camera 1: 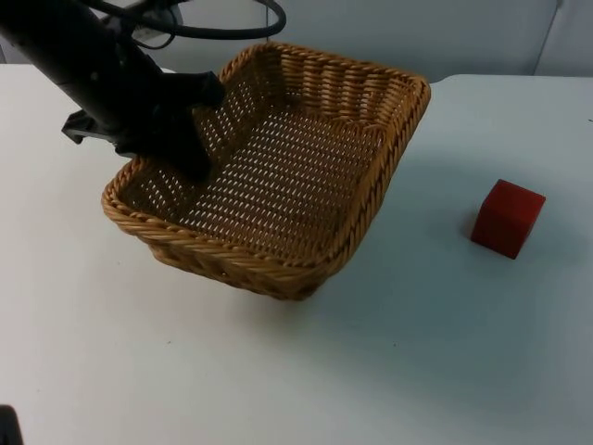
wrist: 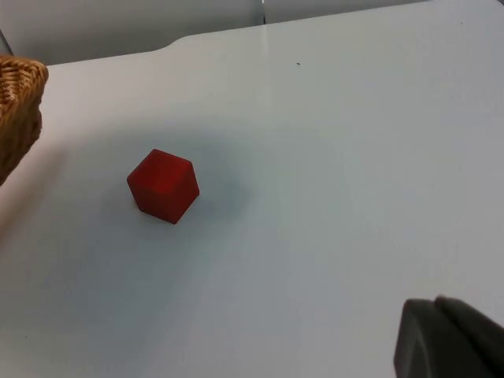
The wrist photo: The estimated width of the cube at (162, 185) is 6.8 cm.
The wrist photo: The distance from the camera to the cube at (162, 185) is 47.2 cm.
